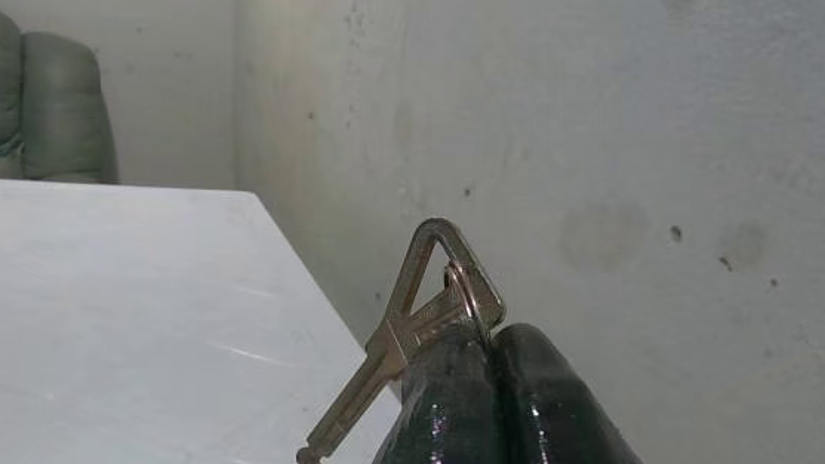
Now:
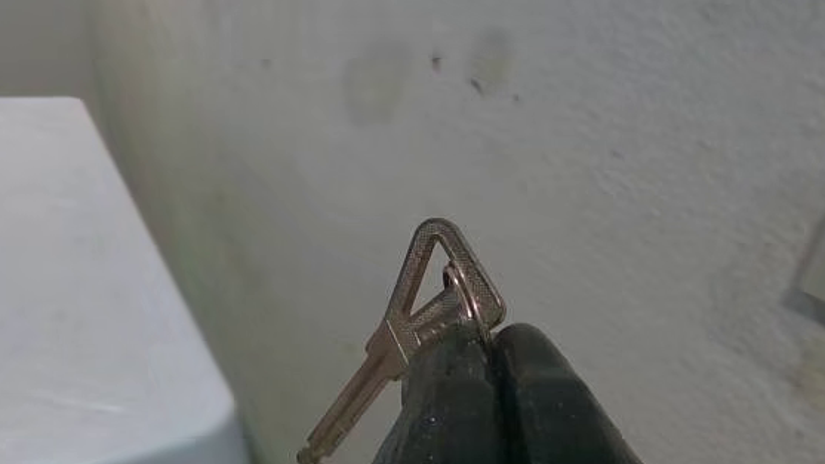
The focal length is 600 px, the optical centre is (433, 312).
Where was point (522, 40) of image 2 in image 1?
[784, 236]
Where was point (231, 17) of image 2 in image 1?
[427, 147]
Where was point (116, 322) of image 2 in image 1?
hidden
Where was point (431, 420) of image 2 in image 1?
on the gripper
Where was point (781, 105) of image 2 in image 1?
out of view
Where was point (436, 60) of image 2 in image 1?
[676, 231]
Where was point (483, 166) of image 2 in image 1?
[723, 330]
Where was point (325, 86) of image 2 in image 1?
[534, 226]
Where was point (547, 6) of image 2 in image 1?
[818, 215]
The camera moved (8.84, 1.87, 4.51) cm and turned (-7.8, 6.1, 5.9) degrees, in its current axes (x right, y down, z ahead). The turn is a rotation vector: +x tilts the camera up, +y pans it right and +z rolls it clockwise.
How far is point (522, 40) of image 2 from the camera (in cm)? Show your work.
Same point in image 1: (784, 236)
Lens distortion: small
Without the rotation = (784, 236) rotated by (7.8, -6.1, -5.9) degrees = (699, 125)
Disparity in x = 699 - 522 = 177 px
Pixels from centre = 699 - 433 = 266 px
Depth = (focal length · move right - pixels from centre · move ahead) / disparity = (600 · 8.84 - 266 · 4.51) / 177 = (5304 - 1199.66) / 177 = 4104.34 / 177 = 23.2 cm
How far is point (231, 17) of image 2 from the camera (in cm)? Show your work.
Same point in image 1: (427, 147)
Lens distortion: small
Without the rotation = (427, 147) rotated by (7.8, -6.1, -5.9) degrees = (339, 58)
Disparity in x = 339 - 231 = 108 px
Pixels from centre = 339 - 433 = -94 px
Depth = (focal length · move right - pixels from centre · move ahead) / disparity = (600 · 8.84 - (-94) · 4.51) / 108 = (5304 - (-423.94)) / 108 = 5727.94 / 108 = 53.0 cm
